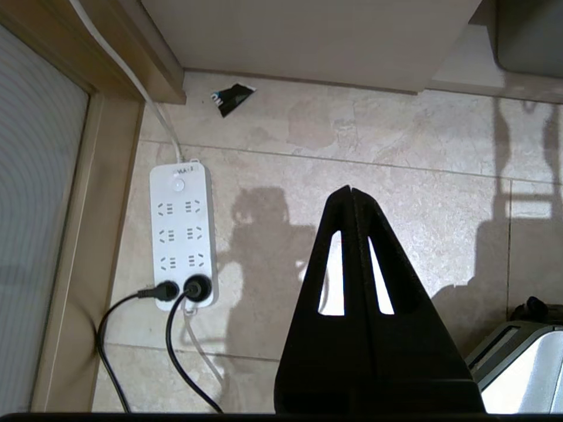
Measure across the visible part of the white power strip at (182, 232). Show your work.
Physical size ≈ 22.3 cm
Endpoints: (178, 163), (187, 309)
Size in the image = √((187 − 178)² + (309 − 163)²) = 146 px
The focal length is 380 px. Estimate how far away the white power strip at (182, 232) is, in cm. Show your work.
Distance from the camera = focal length × physical size ÷ size in the image = 380 × 22.3 ÷ 146 = 58.0 cm
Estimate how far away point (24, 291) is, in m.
0.448
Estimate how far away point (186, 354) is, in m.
0.590
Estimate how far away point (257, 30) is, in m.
0.506
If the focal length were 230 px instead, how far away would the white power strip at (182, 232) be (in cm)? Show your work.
Distance from the camera = focal length × physical size ÷ size in the image = 230 × 22.3 ÷ 146 = 35.1 cm
